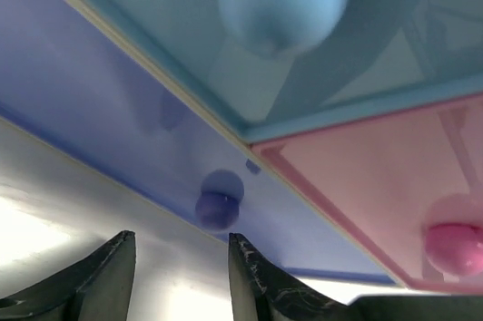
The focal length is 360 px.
left or right of the jaws: the round knob at (458, 249)
=> right
